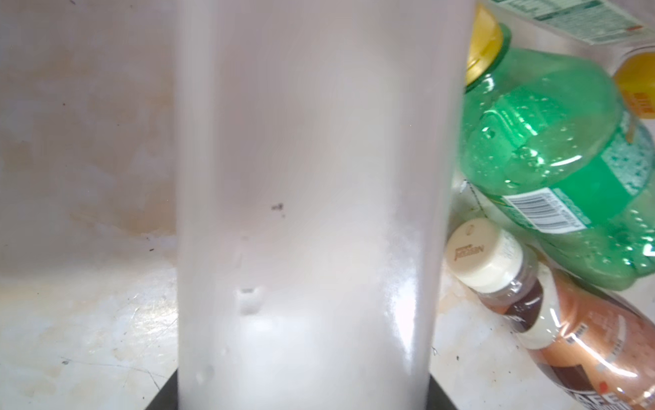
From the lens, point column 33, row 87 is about 10.4 cm away.
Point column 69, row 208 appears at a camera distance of 11.6 cm.
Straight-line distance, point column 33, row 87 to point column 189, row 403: 11.2 cm.
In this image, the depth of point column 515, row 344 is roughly 23.2 cm.
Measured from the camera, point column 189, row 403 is 6.6 cm away.
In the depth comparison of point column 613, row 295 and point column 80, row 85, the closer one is point column 80, row 85.
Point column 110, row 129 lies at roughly 11.6 cm from the camera.
